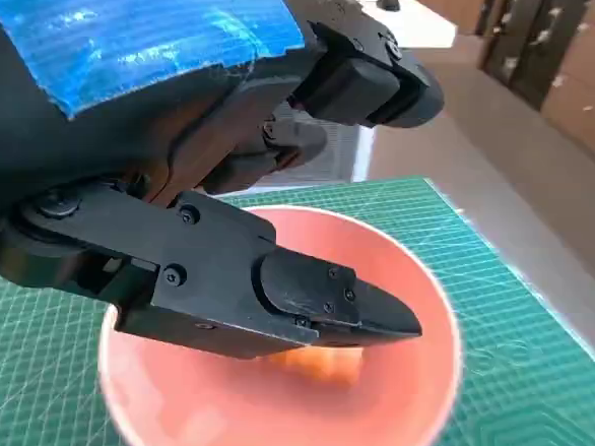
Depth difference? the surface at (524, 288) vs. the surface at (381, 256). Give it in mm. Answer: 119 millimeters
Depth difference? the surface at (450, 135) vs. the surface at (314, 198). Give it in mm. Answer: 1796 millimeters
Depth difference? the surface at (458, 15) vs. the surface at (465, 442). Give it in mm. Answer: 2702 millimeters
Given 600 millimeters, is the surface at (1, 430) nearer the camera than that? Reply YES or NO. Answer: YES
